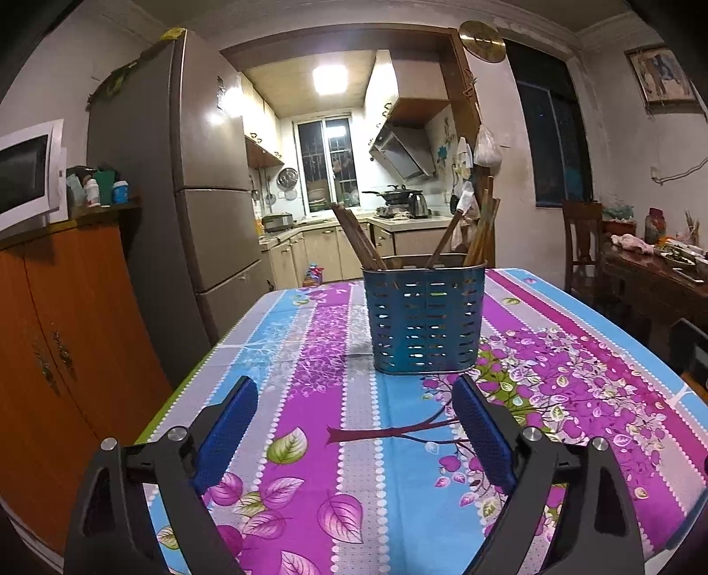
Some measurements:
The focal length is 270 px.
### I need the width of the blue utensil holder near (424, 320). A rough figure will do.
14 centimeters.

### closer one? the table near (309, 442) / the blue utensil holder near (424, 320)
The table.

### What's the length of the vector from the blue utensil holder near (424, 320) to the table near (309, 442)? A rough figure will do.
19 centimeters.

